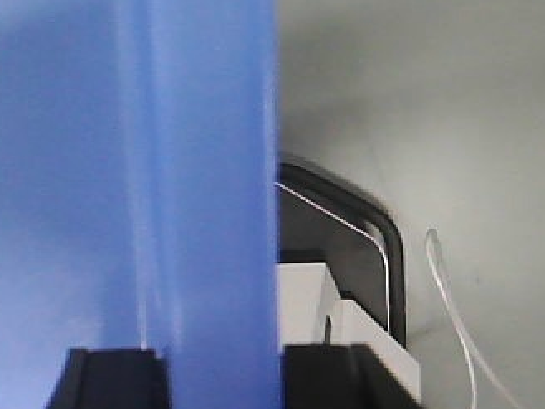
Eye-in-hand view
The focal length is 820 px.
Q1. What's the z-distance of the spot at pixel (312, 5) from the camera?
A1. 45.0 inches

Q2. From the camera's point of view, which is nearer: the spot at pixel (376, 376) or the spot at pixel (396, 227)?
A2. The spot at pixel (376, 376)

Q3. Say the depth of the spot at pixel (184, 270).
A3. 4.0 inches

Q4. Guess how far the spot at pixel (28, 298) is from the lens.
A4. 5.7 inches

Q5. What's the z-distance of the spot at pixel (408, 33) from the camera?
A5. 38.1 inches

Q6. depth from camera for the spot at pixel (227, 272)
A6. 4.0 inches

Q7. Distance, the spot at pixel (408, 33) to the spot at pixel (227, 272)?
A7. 35.7 inches

